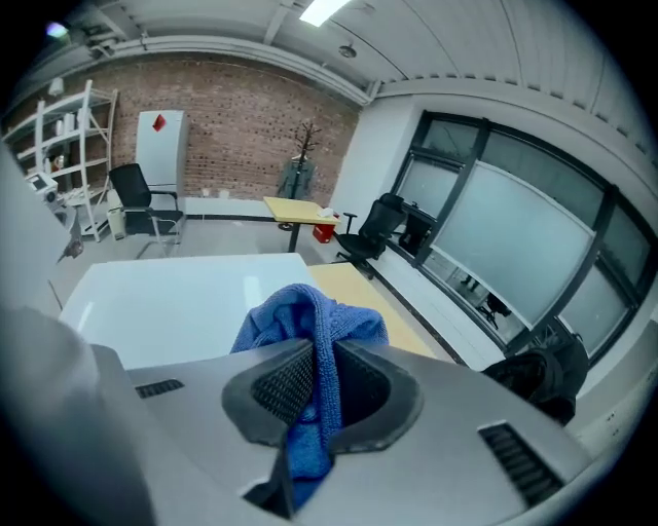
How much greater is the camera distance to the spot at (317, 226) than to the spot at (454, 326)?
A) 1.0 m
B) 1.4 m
B
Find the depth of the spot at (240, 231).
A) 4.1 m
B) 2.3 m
B
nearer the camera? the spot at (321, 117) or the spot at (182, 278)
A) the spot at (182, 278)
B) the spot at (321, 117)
A
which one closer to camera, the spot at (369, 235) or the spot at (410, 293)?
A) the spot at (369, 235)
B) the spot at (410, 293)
B
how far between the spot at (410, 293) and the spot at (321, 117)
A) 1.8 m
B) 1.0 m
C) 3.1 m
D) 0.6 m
C
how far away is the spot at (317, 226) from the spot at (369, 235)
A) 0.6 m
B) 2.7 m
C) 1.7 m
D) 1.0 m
D
